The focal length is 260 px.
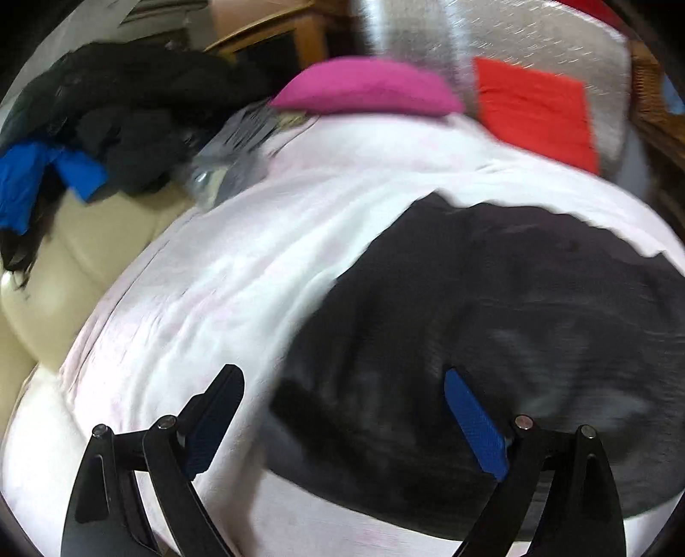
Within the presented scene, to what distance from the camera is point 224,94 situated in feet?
1.392

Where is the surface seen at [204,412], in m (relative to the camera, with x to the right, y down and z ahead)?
(-0.046, 0.039, 0.073)

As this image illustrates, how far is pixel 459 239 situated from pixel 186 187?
555 mm

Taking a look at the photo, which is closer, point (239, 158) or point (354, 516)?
point (354, 516)

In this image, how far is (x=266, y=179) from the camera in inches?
21.44

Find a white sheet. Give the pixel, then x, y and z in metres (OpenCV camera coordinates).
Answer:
(223, 274), at (-0.148, -0.024, 0.304)

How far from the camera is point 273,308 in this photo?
0.245 meters

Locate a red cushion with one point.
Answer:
(534,107)

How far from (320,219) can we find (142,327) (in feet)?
0.939

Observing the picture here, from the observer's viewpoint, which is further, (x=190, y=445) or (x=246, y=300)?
(x=246, y=300)

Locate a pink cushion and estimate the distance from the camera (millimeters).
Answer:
[367,87], 405 millimeters

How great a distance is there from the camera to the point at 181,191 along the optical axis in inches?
19.12

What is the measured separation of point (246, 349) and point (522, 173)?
1.796ft

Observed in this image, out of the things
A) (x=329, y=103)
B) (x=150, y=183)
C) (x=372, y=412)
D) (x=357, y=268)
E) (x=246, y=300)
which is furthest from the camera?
(x=329, y=103)

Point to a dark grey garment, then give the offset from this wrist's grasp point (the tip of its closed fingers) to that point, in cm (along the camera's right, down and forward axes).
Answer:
(492, 325), offset (8.8, -1.6, 0.4)

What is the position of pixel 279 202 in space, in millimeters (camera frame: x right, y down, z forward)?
(-103, -152, 411)

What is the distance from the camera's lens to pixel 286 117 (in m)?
0.509

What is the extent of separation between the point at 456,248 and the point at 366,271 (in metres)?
0.076

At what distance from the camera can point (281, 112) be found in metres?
0.504

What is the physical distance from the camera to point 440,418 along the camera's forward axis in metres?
0.105

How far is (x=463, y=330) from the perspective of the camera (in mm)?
137
